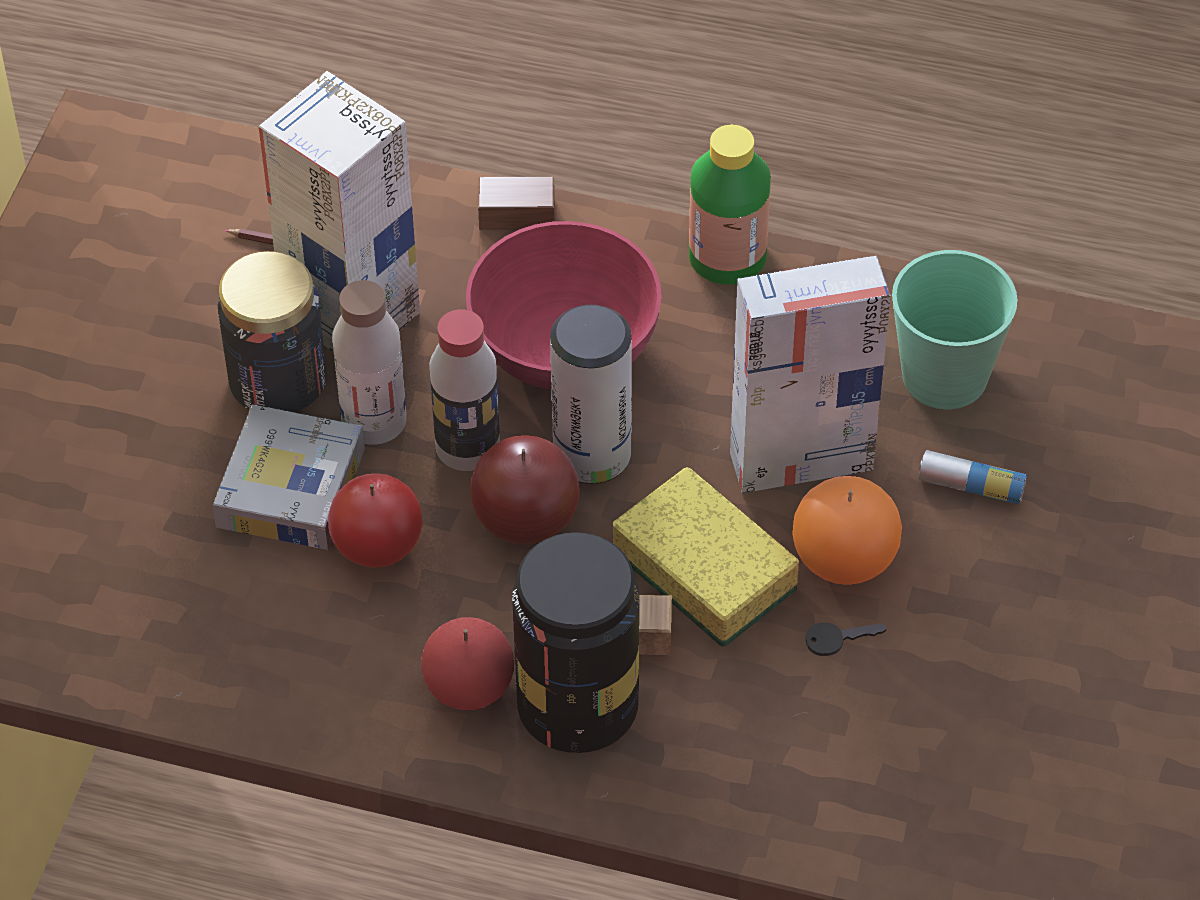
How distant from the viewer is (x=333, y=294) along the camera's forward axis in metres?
2.260

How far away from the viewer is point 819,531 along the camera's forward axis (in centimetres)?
215.3

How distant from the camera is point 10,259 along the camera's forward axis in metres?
2.372

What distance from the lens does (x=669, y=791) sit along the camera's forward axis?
2.100 metres

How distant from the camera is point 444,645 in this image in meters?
2.105

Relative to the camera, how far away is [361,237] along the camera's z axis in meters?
2.217

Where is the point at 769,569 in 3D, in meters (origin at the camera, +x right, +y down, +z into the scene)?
(0.111, 0.078, 2.163)

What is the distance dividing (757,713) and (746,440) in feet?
0.610

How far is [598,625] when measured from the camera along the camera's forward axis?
6.584ft

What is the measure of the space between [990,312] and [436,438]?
1.279 ft

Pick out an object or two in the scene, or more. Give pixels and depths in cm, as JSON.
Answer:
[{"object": "jar", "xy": [272, 332], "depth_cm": 221.0}]

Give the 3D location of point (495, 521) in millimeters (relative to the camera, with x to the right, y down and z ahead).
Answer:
(-69, 47, 2180)

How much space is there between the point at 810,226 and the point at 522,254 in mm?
1186

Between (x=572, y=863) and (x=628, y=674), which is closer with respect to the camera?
(x=628, y=674)

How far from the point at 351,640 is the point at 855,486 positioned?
0.345m

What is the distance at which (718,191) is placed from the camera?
7.498 feet

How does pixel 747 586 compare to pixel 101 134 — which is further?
pixel 101 134

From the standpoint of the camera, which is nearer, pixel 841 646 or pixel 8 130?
pixel 841 646
